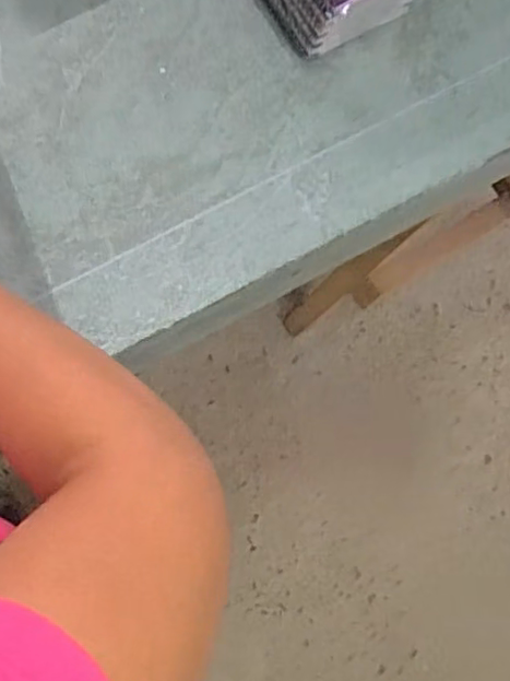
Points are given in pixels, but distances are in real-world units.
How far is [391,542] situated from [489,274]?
0.585 m

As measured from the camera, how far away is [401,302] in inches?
56.22

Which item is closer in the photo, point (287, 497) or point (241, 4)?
point (241, 4)

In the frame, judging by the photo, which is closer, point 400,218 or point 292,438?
point 400,218

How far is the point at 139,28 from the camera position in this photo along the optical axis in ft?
1.780

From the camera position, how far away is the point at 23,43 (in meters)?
0.539

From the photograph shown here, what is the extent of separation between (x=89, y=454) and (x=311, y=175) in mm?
337

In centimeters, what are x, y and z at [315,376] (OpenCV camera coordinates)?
(11.5, 7.5, 137.9)

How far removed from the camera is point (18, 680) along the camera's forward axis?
147 millimetres

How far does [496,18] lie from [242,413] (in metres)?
0.881

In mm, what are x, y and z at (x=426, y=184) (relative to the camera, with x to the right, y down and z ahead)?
(125, -116, 531)

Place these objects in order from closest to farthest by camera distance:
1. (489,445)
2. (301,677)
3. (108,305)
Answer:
(108,305) < (301,677) < (489,445)

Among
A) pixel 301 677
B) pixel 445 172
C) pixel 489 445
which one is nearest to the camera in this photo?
pixel 445 172

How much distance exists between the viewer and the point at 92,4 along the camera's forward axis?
54.8 cm

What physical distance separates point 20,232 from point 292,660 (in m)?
1.030

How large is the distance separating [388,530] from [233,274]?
0.939 metres

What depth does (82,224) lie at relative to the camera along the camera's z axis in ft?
1.629

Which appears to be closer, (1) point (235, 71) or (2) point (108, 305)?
(2) point (108, 305)

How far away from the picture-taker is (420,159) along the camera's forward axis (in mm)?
536

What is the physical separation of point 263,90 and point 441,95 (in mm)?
137

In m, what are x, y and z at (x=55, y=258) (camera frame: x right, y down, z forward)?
(-0.150, -0.061, 0.488)

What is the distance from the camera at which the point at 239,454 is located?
1301 millimetres

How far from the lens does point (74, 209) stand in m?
0.498
